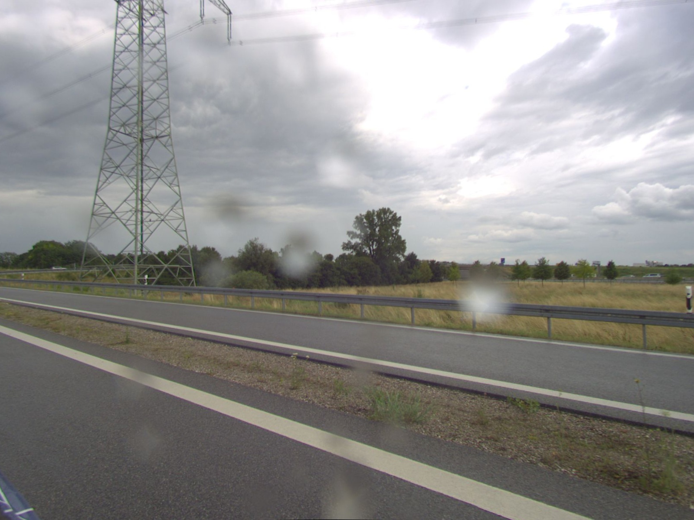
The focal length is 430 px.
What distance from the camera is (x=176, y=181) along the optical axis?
57.8 m

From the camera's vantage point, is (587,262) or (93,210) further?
(587,262)

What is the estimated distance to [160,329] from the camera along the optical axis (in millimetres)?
10627

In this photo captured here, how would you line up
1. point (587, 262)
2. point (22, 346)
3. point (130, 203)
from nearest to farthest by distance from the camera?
point (22, 346) → point (130, 203) → point (587, 262)

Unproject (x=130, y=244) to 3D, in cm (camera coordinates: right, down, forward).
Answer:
(-2568, -175, 5038)

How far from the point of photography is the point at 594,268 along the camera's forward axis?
7751 cm

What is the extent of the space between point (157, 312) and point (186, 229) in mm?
45192

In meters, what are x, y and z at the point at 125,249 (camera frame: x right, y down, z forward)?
(-26.36, -1.15, 50.45)

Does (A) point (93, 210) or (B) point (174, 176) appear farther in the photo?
(B) point (174, 176)

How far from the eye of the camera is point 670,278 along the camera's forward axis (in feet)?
250

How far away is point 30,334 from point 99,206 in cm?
5041

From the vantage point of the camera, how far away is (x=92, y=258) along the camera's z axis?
52453 millimetres

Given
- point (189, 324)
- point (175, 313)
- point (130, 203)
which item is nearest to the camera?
point (189, 324)

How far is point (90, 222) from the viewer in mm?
53616

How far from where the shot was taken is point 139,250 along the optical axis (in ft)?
166

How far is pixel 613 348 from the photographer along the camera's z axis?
9.28 meters

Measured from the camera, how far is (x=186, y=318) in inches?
543

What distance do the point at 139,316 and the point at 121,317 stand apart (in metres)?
0.64

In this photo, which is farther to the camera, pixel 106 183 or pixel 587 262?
pixel 587 262

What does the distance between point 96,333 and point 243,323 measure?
3.81 m

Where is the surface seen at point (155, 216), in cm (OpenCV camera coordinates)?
(-2403, -535, 5351)

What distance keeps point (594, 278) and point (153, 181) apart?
73.5 metres

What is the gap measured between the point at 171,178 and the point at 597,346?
192 feet
